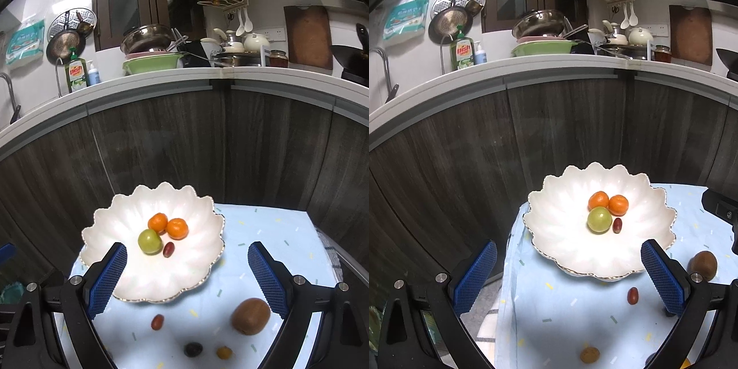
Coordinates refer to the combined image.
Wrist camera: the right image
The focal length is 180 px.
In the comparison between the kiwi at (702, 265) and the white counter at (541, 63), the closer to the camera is the kiwi.
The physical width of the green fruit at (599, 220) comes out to forty-seven millimetres.
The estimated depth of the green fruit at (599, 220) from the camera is three hundred eighteen millimetres.
